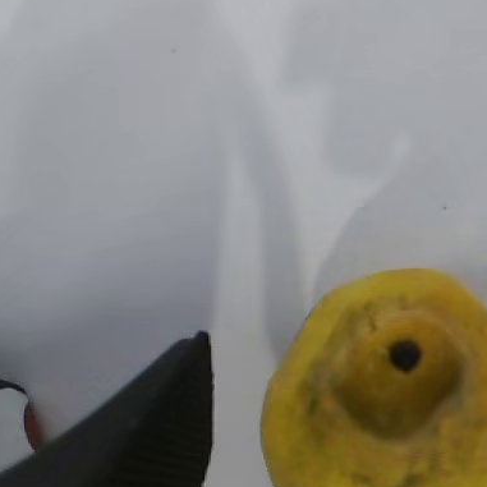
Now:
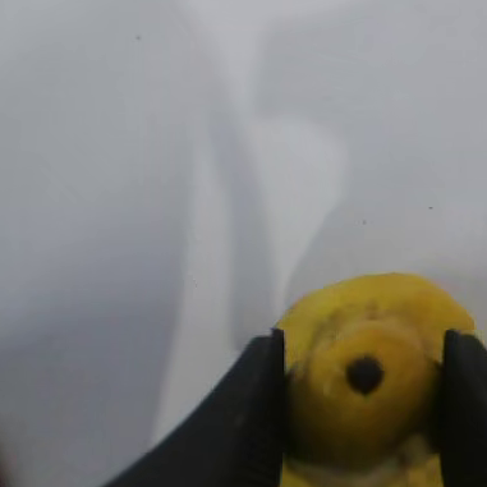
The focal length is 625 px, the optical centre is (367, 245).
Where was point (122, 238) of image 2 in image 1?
[159, 239]
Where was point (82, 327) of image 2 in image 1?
[124, 321]
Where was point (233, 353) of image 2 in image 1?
[264, 343]
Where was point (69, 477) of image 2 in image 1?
hidden
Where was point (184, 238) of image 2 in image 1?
[217, 238]
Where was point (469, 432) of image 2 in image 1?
on the gripper
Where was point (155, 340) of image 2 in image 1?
[192, 332]
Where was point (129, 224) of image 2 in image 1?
[166, 226]
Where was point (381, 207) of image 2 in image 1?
[399, 207]
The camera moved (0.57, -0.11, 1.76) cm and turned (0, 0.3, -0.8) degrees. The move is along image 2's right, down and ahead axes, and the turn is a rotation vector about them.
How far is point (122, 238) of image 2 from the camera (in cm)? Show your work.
Same point in image 1: (159, 239)
Lens distortion: small
With the camera's turn undone = (159, 239) rotated by (0, -0.3, 0.8) degrees = (155, 236)
Parallax in x = 155 - 122 = 33 px
Pixels from centre = 155 - 367 = -212 px
Depth = (focal length * move right - pixels from centre * move ahead) / parallax = (625 * 0.57 - (-212) * 1.76) / 33 = (356.25 - (-373.12)) / 33 = 729.37 / 33 = 22.1 cm
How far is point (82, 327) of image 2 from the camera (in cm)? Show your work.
Same point in image 1: (124, 321)
Lens distortion: small
With the camera's turn undone = (124, 321) rotated by (0, -0.3, 0.8) degrees = (119, 318)
Parallax in x = 119 - 82 = 37 px
Pixels from centre = 119 - 367 = -248 px
Depth = (focal length * move right - pixels from centre * move ahead) / parallax = (625 * 0.57 - (-248) * 1.76) / 37 = (356.25 - (-436.48)) / 37 = 792.73 / 37 = 21.4 cm
